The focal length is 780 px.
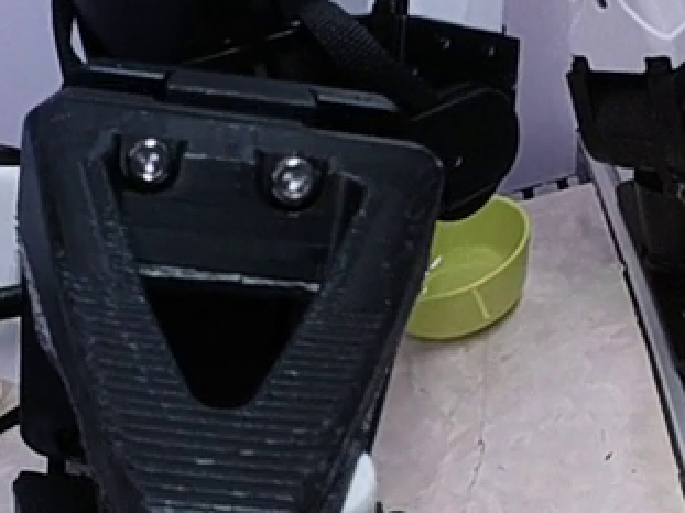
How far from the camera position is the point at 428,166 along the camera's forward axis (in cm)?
11.9

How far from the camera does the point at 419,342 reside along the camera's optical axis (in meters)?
0.49

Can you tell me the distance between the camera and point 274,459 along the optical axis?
0.233 feet

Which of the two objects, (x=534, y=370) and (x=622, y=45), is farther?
(x=534, y=370)

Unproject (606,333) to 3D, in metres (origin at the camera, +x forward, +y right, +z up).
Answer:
(0.438, 0.154, -0.047)

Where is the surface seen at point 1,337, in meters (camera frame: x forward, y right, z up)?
(0.150, -0.070, -0.018)

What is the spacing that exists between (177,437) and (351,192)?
52 millimetres

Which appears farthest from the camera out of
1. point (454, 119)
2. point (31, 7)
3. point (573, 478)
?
point (31, 7)

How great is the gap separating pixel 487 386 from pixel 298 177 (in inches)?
13.79

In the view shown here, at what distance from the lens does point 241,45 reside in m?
0.20

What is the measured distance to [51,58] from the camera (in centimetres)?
66.3

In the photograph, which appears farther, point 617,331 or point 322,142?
point 617,331

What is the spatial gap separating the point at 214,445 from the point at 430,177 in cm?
6.0

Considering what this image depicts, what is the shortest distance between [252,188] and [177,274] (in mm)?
17

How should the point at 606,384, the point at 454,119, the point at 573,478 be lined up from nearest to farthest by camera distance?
the point at 454,119
the point at 573,478
the point at 606,384

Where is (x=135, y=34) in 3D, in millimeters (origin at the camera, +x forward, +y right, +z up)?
(196, -55, 59)

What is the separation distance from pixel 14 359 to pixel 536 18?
0.55 m

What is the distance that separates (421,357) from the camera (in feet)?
1.58

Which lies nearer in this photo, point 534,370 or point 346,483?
point 346,483

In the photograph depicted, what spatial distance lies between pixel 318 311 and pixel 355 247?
0.047 ft

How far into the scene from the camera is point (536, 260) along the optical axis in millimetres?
524

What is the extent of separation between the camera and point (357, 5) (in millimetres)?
232

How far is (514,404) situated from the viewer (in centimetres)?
41.9
